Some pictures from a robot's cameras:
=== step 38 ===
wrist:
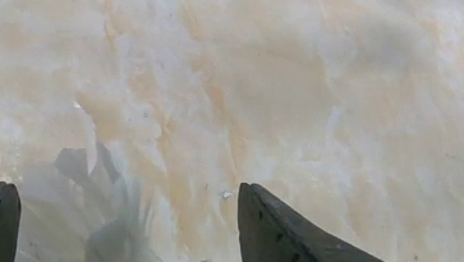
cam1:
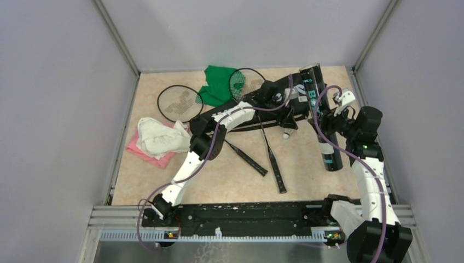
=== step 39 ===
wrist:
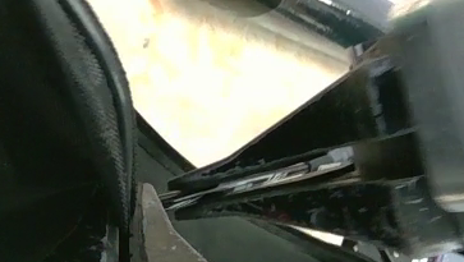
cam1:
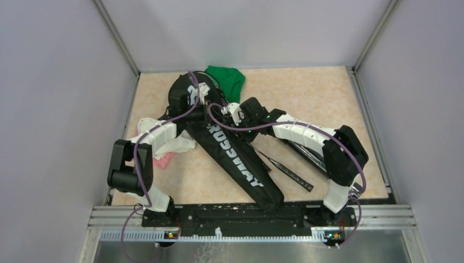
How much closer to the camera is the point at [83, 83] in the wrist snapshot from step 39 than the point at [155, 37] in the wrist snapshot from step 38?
10.6 centimeters

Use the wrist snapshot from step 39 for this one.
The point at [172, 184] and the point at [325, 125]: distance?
8.4 centimeters

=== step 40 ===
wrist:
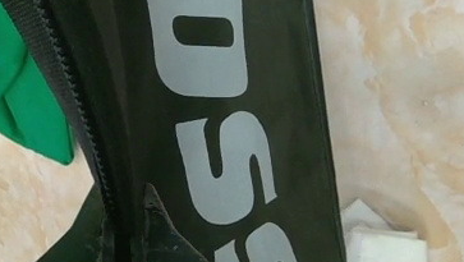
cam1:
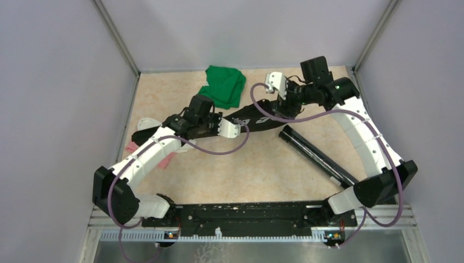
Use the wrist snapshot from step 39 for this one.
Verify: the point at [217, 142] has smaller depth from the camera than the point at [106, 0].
No

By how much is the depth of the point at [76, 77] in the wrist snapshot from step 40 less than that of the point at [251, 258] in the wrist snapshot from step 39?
23.8 centimeters

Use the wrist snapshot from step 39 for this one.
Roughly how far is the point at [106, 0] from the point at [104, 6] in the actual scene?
0.4 centimeters

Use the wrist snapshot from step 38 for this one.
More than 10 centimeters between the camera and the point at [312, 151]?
Yes

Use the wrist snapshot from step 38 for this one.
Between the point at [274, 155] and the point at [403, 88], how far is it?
10.3 centimeters

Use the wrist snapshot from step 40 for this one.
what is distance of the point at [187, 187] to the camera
16.8 centimeters

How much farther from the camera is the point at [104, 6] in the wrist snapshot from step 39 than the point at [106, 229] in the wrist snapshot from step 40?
22.5 centimeters

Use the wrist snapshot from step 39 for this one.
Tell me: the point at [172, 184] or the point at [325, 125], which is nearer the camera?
The point at [325, 125]

